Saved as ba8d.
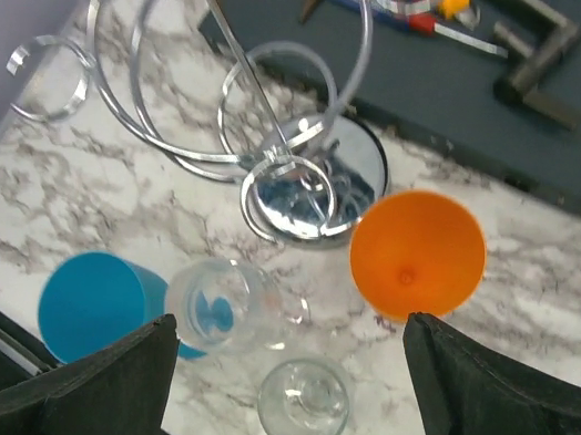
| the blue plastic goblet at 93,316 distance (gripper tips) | 10.0 inches |
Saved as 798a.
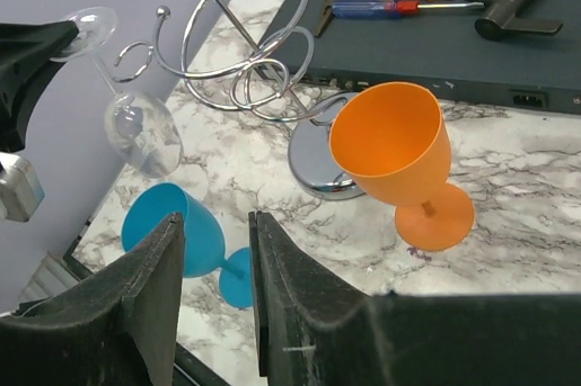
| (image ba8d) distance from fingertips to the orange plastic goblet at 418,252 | 8.7 inches |
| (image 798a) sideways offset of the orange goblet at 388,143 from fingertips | right 5.5 inches |
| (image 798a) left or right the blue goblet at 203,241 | left |
